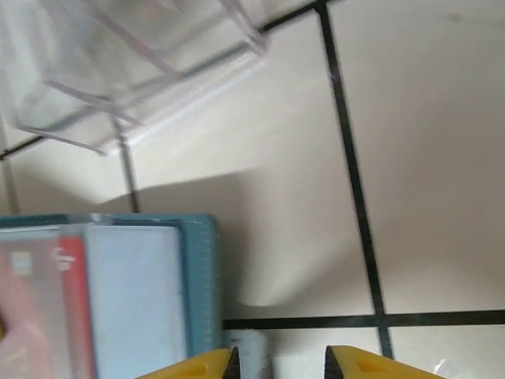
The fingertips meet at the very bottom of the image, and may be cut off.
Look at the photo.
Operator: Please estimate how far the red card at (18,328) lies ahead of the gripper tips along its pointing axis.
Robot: 0.067 metres
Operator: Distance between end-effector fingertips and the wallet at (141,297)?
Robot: 0.077 metres
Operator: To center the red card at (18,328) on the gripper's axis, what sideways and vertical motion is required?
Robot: 0.114 metres left; 0.048 metres down
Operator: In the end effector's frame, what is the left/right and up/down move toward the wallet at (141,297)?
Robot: 0.052 metres left; 0.021 metres down
